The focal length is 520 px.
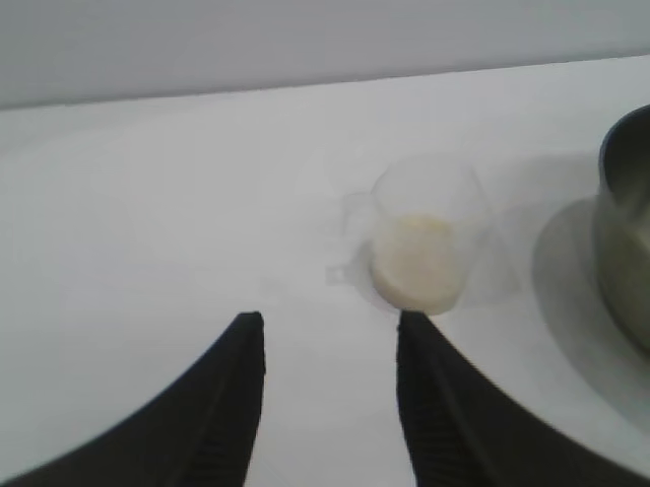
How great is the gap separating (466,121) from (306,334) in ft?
0.881

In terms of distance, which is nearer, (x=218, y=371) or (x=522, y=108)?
(x=218, y=371)

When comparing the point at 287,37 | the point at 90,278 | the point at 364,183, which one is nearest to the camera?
the point at 90,278

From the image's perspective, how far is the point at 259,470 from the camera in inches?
9.91

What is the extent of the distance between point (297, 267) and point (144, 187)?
14.1cm

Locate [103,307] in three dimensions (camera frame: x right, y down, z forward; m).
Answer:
(-0.137, 0.047, 0.316)

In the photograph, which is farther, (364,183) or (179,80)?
(179,80)

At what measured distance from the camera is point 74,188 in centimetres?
39.3

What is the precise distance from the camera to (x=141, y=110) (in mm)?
469

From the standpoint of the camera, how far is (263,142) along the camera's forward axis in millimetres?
442

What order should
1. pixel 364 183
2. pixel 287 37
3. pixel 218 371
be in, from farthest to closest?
pixel 287 37 → pixel 364 183 → pixel 218 371

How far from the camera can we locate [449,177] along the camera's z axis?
1.120 ft

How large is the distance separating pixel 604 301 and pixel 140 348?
11.13 inches

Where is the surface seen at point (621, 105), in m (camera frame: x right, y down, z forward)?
(0.274, -0.119, 0.502)

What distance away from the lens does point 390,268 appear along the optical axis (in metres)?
0.320

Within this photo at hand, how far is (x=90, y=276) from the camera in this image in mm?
333

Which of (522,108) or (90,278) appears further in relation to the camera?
(522,108)

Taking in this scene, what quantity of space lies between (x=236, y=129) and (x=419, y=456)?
0.389 meters

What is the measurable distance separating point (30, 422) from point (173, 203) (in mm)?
170

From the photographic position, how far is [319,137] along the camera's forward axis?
0.450 m

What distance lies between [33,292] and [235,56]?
27.6cm

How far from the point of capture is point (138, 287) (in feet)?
1.075

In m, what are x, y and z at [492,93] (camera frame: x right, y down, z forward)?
(0.155, -0.132, 0.511)
